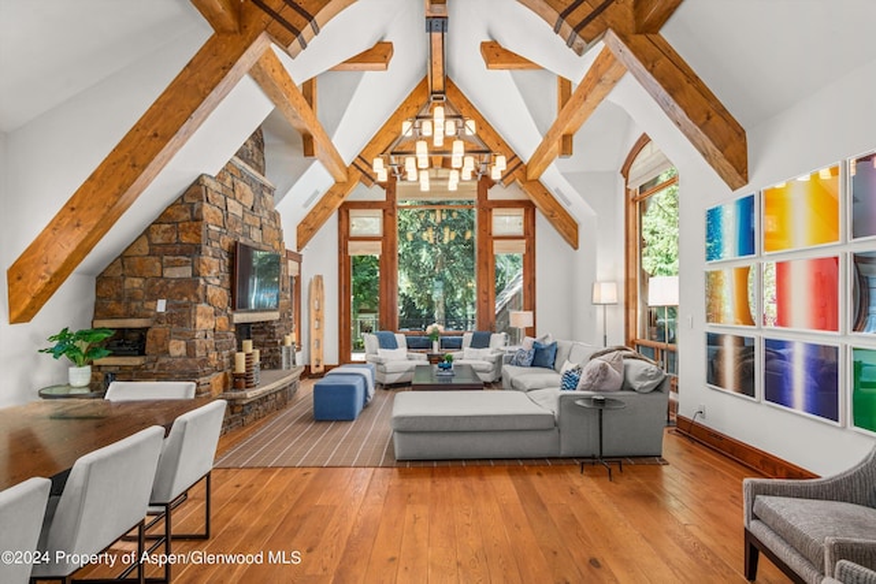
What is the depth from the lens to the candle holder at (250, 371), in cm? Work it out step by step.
Edge pixels: (251, 351), (251, 388)
Real size across the view ≈ 39.9 cm
Size in pixels = 388 - 351 = 37 px
Focal length ≈ 480 px
Distance from the camera = focal length · real size / size in pixels = 480 · 39.9 / 37 = 517.6 cm
